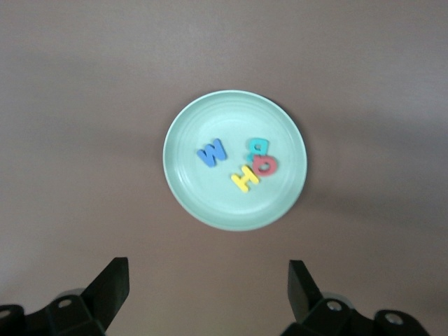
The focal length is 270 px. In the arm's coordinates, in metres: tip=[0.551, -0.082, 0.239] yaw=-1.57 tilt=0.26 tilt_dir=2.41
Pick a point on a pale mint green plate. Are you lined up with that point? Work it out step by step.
Pale mint green plate: pixel (234, 117)
Where the gripper would land: (247, 169)
Gap right in the picture ≈ -0.019 m
Gap up in the picture ≈ 0.073 m
Picture right, in the arm's axes = (cos(yaw), sin(yaw)) = (cos(-1.57), sin(-1.57)) = (0.001, -1.000)
Picture up, in the arm's axes = (-sin(yaw), cos(yaw)) = (1.000, 0.001)
Move = gap right * picture right + gap up * picture up = -0.019 * (0.001, -1.000) + 0.073 * (1.000, 0.001) = (0.073, 0.019) m
Goal = tip + move = (0.551, -0.082) + (0.073, 0.019) = (0.624, -0.063) m
Length of the move = sqrt(0.073^2 + 0.019^2) = 0.075 m
Lined up (within 0.02 m)? 0.075 >= 0.02, so no
